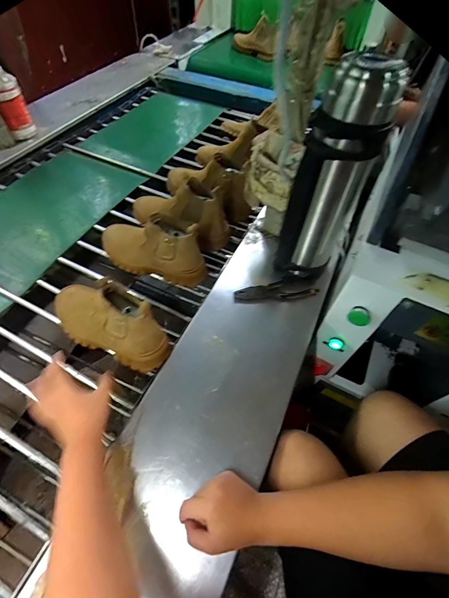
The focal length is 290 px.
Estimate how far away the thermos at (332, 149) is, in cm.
51.2
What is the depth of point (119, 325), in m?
0.50
